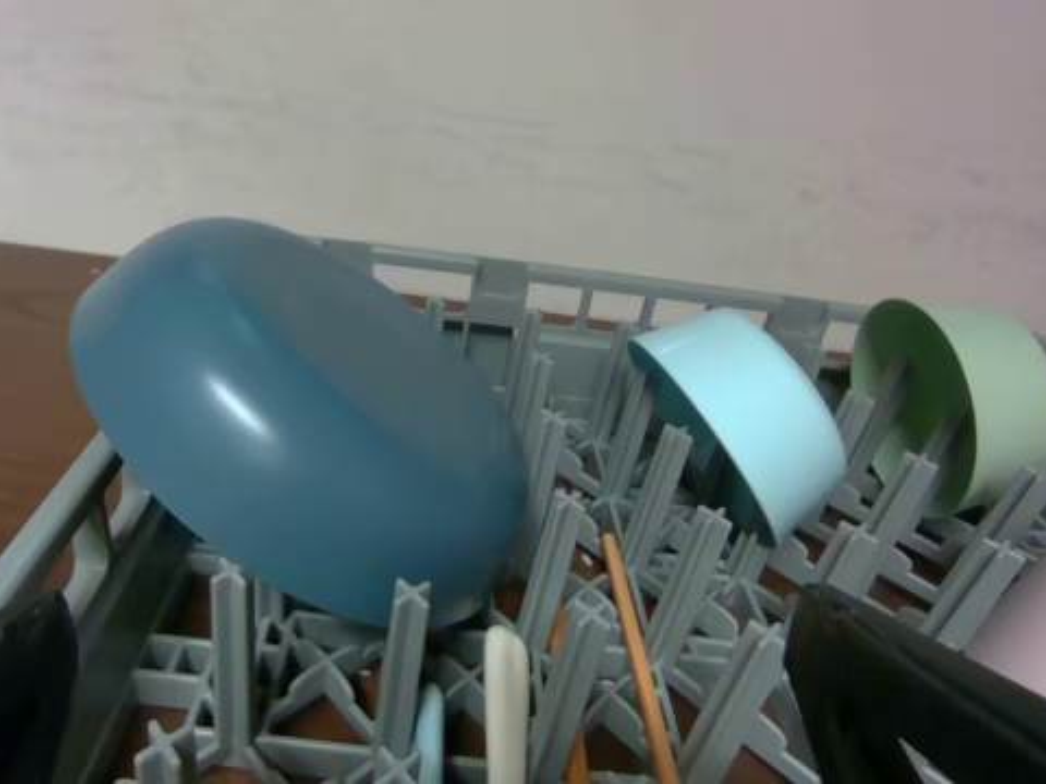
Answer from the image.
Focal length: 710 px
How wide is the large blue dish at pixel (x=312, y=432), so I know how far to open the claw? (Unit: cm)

17.3

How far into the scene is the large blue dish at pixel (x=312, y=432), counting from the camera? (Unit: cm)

21.1

